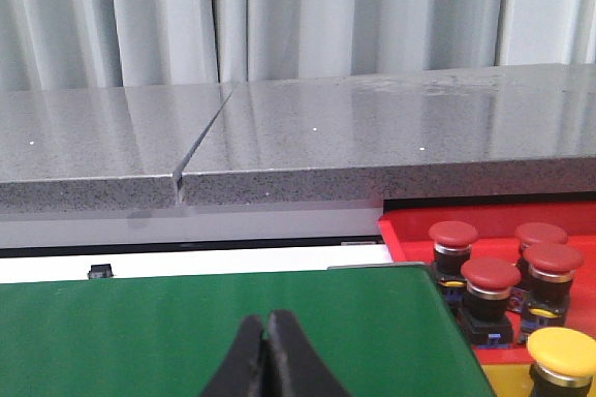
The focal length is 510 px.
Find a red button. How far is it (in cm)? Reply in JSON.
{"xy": [449, 234], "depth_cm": 41.5}
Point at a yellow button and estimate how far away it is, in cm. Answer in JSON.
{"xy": [565, 350], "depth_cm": 27.9}
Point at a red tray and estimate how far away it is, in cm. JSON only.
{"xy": [404, 228], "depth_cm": 56.1}
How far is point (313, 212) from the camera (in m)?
0.56
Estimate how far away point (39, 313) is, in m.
0.36
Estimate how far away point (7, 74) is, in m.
1.21
